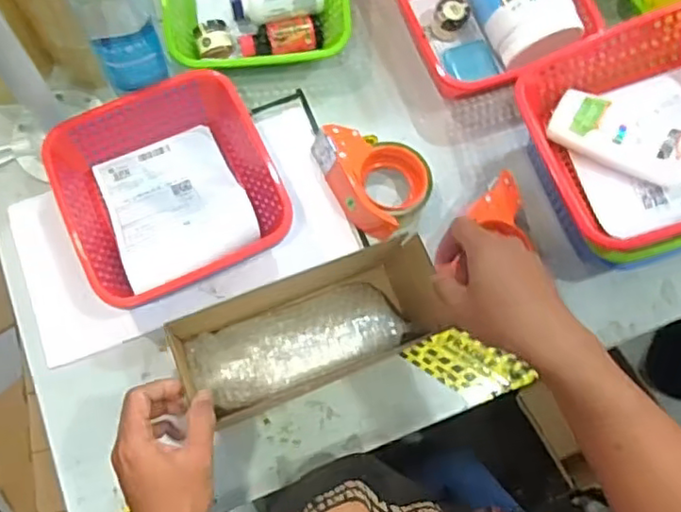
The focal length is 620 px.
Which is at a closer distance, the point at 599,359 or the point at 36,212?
the point at 599,359

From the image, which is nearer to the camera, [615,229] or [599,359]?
[599,359]

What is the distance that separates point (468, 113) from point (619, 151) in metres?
0.200

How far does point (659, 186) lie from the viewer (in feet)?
2.290

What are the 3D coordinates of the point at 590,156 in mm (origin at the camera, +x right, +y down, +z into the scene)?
(278, -112, 709)

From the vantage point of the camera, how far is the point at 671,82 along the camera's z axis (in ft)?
2.390

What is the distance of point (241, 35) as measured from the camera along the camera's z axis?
0.788m

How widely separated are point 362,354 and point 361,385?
7.5 cm

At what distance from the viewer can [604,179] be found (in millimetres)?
718

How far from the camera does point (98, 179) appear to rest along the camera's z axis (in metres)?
0.720

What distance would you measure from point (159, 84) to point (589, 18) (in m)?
0.536

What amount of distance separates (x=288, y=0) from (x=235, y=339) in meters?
0.422

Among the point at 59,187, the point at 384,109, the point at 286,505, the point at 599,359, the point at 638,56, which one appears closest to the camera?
the point at 599,359

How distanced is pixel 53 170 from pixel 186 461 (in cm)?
35.4

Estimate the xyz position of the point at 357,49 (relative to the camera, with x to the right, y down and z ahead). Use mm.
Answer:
(23, -279, 824)

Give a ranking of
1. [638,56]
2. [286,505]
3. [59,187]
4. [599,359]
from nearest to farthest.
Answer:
[599,359], [286,505], [59,187], [638,56]

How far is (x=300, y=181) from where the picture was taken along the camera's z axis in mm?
769

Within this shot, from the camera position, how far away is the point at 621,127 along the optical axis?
70.4 centimetres

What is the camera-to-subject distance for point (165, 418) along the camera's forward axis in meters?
0.562

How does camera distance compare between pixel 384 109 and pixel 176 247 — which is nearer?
pixel 176 247

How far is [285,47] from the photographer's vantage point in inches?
30.78

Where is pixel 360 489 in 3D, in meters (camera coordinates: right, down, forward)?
(0.015, 0.185, 0.503)

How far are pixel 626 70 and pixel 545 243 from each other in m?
0.220
